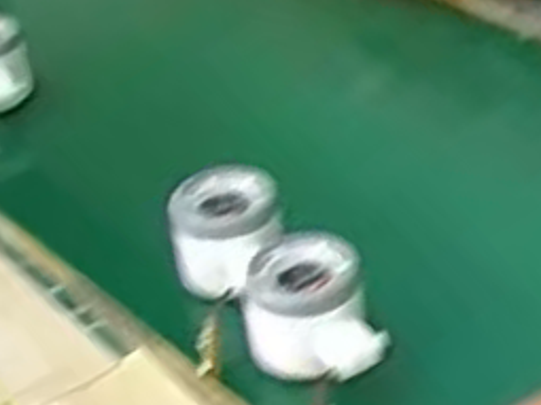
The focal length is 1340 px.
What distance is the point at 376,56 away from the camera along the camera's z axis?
1329mm

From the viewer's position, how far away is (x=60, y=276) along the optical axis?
76.4 cm

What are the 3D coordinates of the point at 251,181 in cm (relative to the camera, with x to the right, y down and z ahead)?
(-1.1, -1.2, 75.1)

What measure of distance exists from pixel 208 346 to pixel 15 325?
0.113 m

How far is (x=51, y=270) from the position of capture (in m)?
0.766

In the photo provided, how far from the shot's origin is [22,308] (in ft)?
2.422

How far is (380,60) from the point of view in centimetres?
133.1

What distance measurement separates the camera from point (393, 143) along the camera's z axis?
4.751ft

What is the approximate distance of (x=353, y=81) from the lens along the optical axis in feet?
4.535

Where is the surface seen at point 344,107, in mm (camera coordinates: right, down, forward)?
(78, -100, 1418)

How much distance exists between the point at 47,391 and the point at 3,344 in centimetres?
4.7

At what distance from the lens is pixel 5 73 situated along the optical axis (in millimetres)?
936

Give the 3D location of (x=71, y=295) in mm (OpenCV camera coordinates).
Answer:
(-111, 52, 743)

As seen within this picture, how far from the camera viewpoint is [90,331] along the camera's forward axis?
0.713 m
